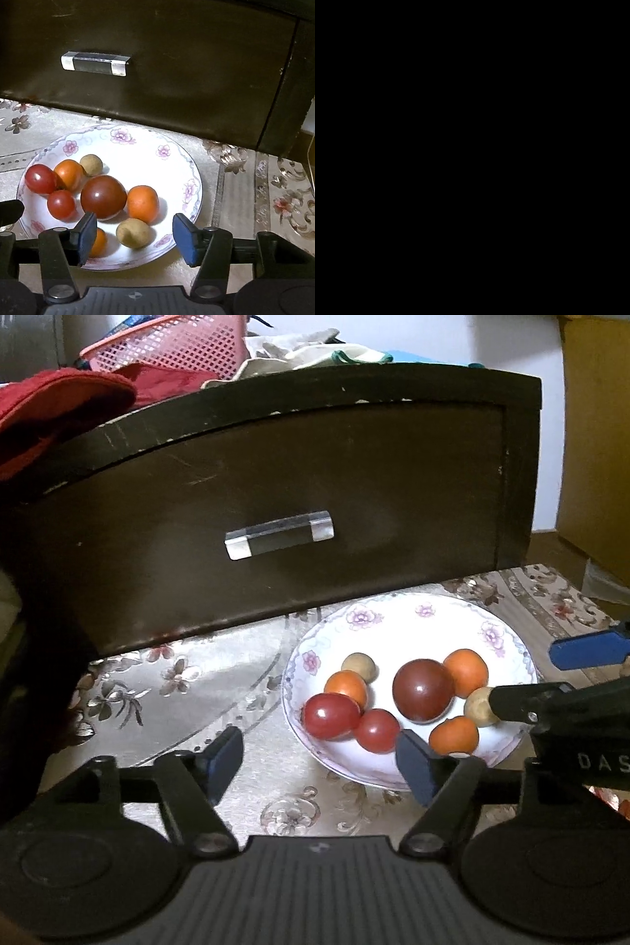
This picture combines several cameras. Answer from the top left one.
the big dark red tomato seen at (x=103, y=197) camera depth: 206 millimeters.
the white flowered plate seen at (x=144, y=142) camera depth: 289 millimeters.
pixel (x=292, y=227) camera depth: 236 millimeters.
